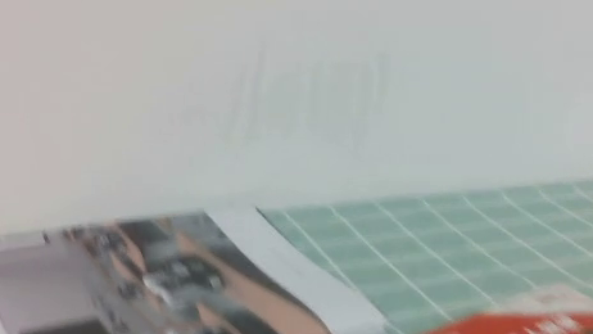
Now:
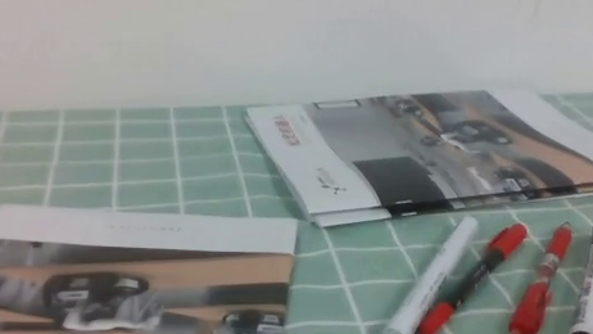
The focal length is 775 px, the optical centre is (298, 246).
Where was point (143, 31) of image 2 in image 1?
out of view
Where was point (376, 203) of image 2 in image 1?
out of view
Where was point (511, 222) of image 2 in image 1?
out of view
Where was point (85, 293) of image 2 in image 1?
out of view
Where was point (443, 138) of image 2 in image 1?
[146, 283]
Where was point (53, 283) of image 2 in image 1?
out of view
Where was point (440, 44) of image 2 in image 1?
[146, 163]
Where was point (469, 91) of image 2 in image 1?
[186, 213]
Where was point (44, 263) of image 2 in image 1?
out of view
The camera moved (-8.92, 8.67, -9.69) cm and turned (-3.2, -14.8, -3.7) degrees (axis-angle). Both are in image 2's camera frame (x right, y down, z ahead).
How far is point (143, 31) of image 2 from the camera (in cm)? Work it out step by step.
In image 1: out of view, so can't triangulate
Depth ≈ 70.8 cm
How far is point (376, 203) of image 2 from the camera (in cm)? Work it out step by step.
In image 1: out of view, so can't triangulate
Depth ≈ 55.8 cm
